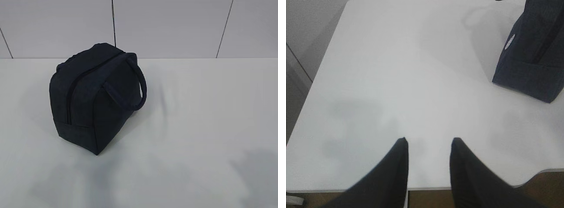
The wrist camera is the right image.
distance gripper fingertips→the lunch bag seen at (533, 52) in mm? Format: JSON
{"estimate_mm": 226}
